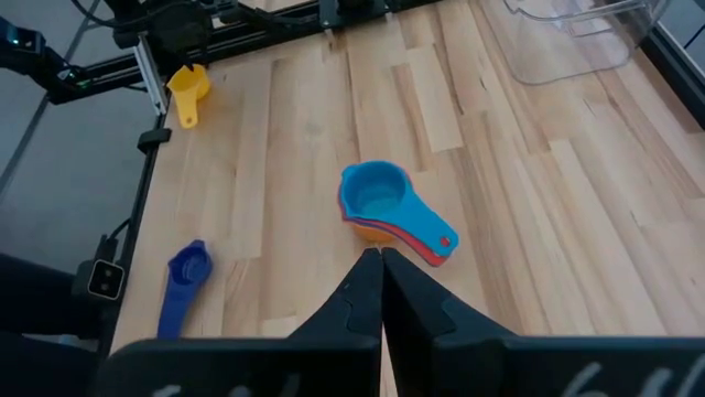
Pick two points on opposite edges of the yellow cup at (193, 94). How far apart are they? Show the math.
Physical size ≈ 5.8 cm
Edges: (175, 101), (208, 89)
Size in pixels = sqrt((208 - 175)^2 + (101 - 89)^2) = 35 px
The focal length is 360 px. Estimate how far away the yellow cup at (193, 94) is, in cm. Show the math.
Depth = focal length * physical size / size in pixels = 360 * 5.8 / 35 = 59.7 cm
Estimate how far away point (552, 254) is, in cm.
37.3
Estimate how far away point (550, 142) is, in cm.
43.4
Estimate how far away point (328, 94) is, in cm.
56.1
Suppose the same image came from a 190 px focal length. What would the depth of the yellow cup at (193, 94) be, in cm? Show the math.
Depth = focal length * physical size / size in pixels = 190 * 5.8 / 35 = 31.5 cm
